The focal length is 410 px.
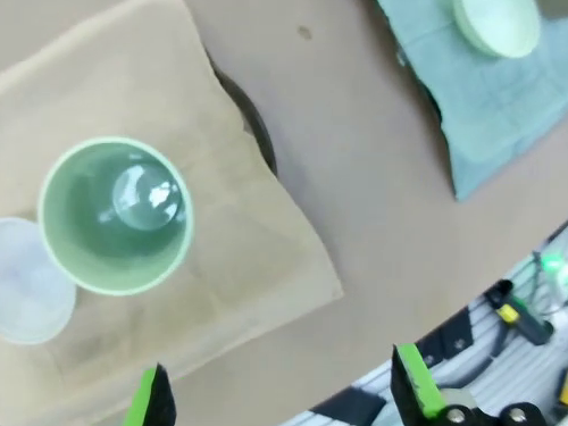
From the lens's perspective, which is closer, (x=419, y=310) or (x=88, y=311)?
(x=88, y=311)

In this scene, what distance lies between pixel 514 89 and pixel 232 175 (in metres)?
0.341

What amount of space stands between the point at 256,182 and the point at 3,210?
0.233 metres

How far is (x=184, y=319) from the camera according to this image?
15.03 inches

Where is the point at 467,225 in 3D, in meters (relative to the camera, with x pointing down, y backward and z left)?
(0.015, -0.483, -0.230)

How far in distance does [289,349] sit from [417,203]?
0.715 ft

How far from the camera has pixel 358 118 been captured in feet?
1.394

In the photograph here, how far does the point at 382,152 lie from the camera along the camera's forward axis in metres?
0.439

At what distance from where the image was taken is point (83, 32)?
0.307 metres

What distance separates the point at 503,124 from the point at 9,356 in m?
0.579

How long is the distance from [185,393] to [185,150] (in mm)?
249

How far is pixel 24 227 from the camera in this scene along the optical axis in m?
0.310

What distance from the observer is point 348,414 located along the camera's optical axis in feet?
2.040

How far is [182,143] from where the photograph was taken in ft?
1.145

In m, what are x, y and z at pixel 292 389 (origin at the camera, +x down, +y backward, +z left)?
(0.195, -0.431, -0.012)

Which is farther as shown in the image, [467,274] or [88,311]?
[467,274]

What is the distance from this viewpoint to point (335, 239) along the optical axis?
433 mm

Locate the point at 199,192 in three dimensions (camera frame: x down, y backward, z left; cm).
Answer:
(-1.8, -36.0, 7.5)

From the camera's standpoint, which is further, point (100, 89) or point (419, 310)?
point (419, 310)

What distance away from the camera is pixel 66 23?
1.019ft

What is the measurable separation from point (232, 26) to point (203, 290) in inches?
10.05
